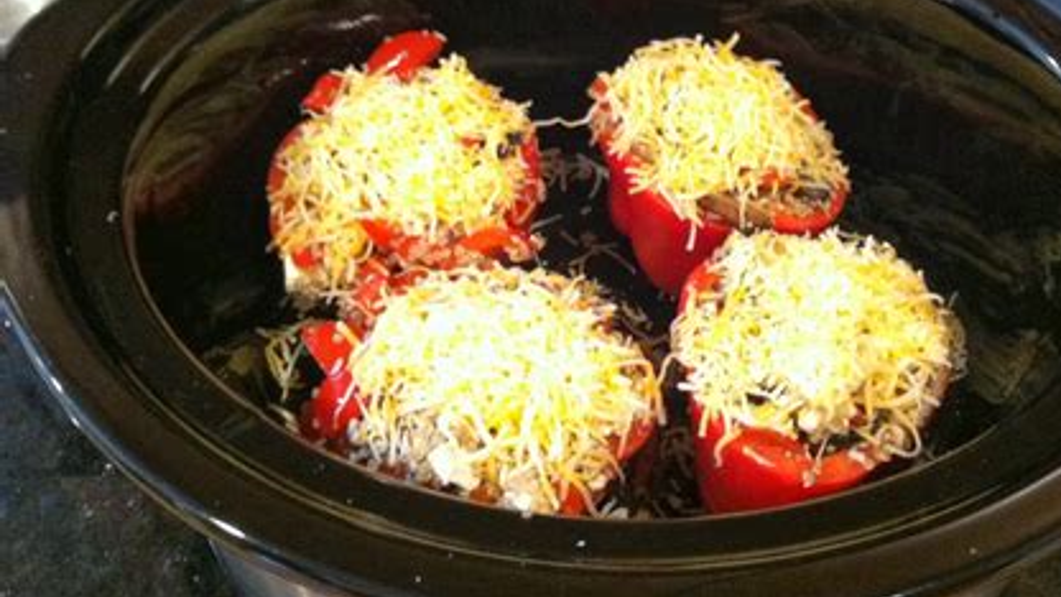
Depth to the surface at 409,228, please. 670 millimeters
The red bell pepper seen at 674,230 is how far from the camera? 690 millimeters
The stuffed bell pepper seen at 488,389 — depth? 602 millimeters
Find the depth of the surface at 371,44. 687 millimeters
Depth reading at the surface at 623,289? 708 millimeters
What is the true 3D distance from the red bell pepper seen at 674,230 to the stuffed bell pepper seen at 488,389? 114 millimeters
